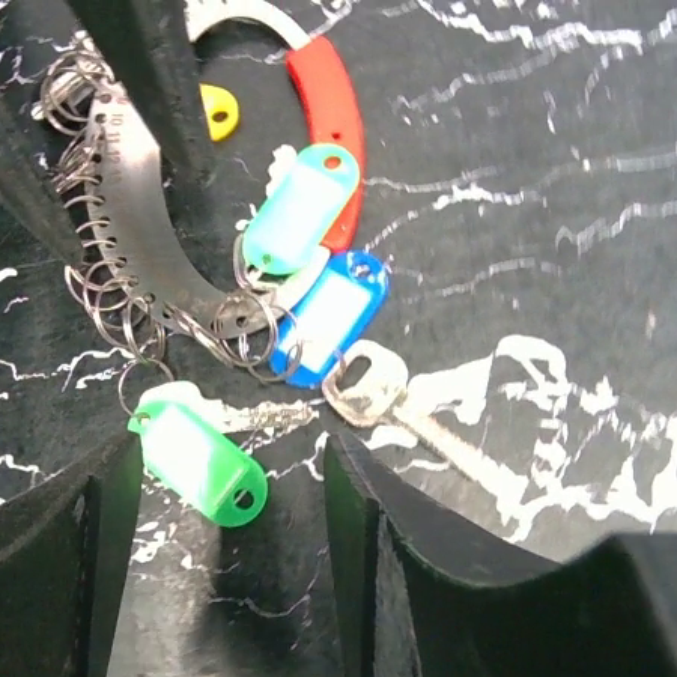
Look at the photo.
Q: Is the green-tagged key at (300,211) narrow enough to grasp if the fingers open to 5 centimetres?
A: yep
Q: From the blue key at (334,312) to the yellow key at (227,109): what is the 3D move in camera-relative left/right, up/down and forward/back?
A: left: 3.5 centimetres / up: 7.4 centimetres / forward: 2.5 centimetres
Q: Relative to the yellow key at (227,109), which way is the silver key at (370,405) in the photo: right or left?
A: right
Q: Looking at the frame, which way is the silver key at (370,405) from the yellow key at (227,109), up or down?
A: down
